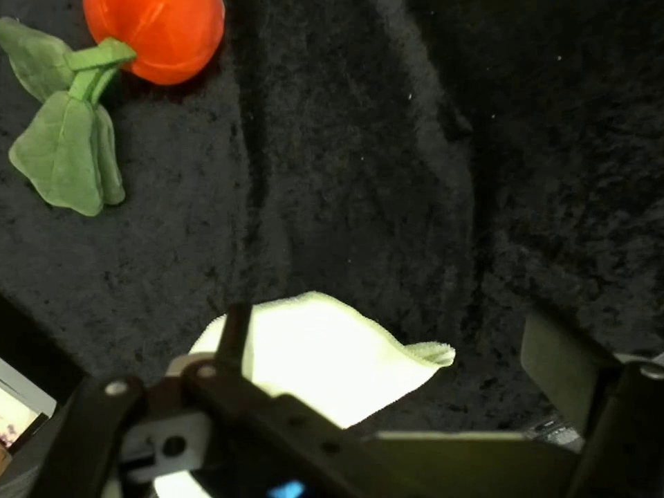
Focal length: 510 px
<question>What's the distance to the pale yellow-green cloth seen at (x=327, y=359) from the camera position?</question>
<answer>Around 38.0 centimeters</answer>
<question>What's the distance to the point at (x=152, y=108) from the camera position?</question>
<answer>Around 33.7 centimeters</answer>
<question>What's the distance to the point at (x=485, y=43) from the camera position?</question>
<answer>Around 34.8 centimeters</answer>
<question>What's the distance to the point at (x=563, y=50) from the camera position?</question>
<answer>Around 35.4 centimeters</answer>
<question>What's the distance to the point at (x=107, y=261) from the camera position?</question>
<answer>Around 36.0 centimeters</answer>
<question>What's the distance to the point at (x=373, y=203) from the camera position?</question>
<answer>Around 36.9 centimeters</answer>
